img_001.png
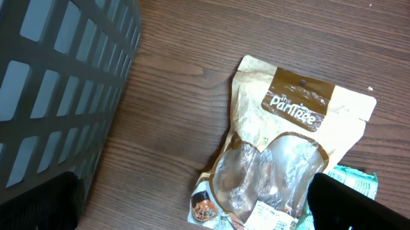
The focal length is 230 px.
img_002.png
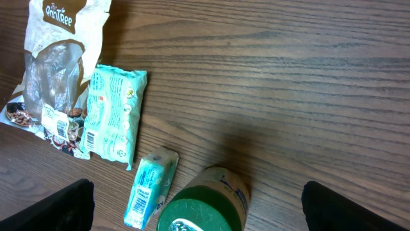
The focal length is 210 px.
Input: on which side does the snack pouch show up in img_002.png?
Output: left
